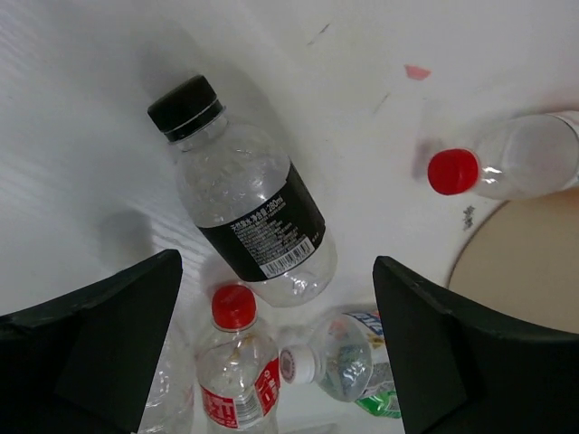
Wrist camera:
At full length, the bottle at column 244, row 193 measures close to 130 millimeters.
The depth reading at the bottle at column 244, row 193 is 165 millimeters.
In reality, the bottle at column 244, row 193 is 57 millimeters wide.
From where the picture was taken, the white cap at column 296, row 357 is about 280 millimeters away.
